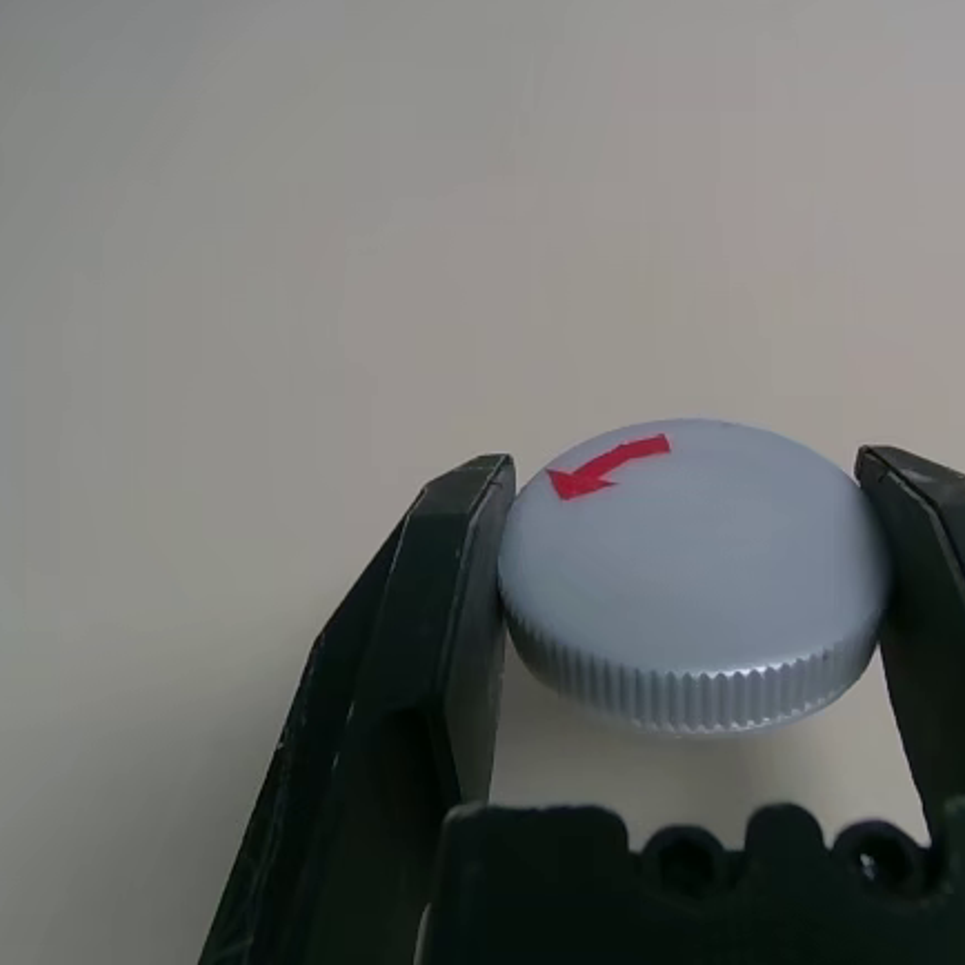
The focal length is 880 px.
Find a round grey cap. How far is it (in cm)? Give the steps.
Location: (692, 565)
Edges: (499, 575), (888, 575)
Size in the image = 888 - 499 = 389 px
Actual size ≈ 4.8 cm
Depth = focal length * actual size / size in the image = 880 * 4.8 / 389 = 10.9 cm
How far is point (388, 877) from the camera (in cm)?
7.6
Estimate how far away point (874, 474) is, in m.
0.12
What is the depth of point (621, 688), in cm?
9.8
